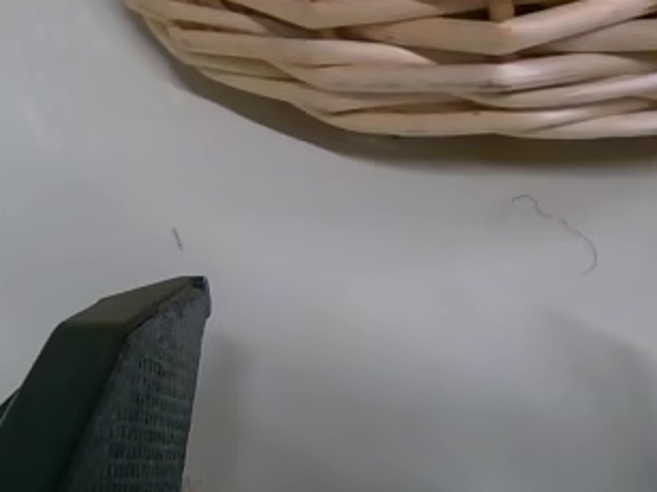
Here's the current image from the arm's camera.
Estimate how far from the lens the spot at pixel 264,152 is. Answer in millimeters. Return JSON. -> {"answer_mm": 163}
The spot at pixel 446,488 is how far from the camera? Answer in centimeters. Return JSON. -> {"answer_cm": 11.4}
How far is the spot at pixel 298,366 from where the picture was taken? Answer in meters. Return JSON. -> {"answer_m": 0.129}
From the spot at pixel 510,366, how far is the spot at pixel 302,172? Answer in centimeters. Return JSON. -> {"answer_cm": 5.6}
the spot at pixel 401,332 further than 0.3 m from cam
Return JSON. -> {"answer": false}
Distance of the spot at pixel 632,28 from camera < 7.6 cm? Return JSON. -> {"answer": false}
